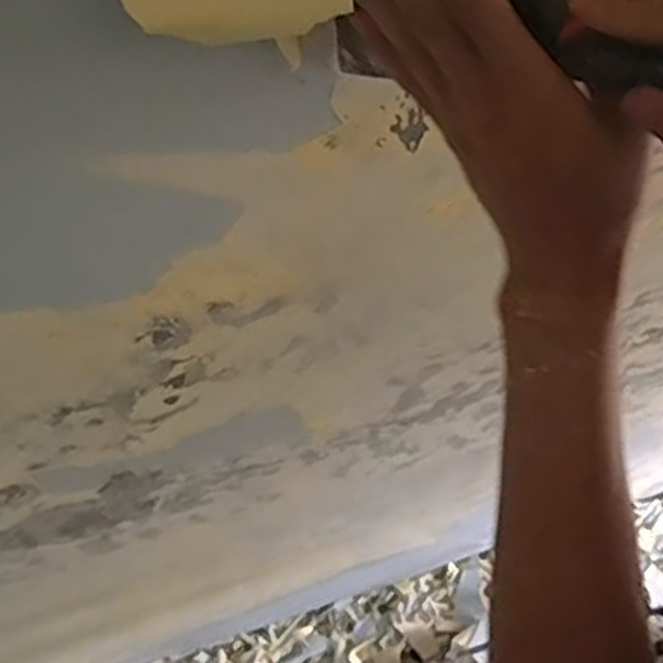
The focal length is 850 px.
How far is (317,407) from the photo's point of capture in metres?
0.80

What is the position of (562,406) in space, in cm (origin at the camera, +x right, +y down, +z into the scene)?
(9.6, 3.1, 35.0)

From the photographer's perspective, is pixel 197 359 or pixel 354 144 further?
pixel 197 359

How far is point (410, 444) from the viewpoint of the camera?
102.4 centimetres

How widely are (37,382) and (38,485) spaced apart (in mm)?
208

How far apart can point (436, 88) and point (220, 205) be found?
15.6 centimetres

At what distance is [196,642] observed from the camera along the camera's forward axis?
91.22 inches

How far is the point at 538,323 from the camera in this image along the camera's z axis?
35.0 cm

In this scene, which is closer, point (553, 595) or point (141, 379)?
point (553, 595)

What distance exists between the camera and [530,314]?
0.35 metres

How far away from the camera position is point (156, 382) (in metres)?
0.62

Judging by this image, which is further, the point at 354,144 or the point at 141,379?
the point at 141,379

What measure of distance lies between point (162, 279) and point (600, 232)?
26.0 cm

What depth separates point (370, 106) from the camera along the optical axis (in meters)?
0.39

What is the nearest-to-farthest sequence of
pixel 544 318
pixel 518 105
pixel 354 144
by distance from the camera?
1. pixel 518 105
2. pixel 544 318
3. pixel 354 144

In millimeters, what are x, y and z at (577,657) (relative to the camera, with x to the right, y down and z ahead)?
(100, 130, 351)

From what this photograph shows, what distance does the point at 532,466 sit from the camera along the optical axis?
14.13 inches

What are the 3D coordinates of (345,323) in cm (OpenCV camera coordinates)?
(1.1, -0.7, 61.9)

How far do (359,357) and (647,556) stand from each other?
193.3 centimetres

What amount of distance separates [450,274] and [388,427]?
0.37 m

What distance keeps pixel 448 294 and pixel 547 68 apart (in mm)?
334

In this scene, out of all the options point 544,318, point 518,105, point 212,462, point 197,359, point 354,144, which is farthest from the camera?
point 212,462

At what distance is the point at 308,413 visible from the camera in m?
0.81
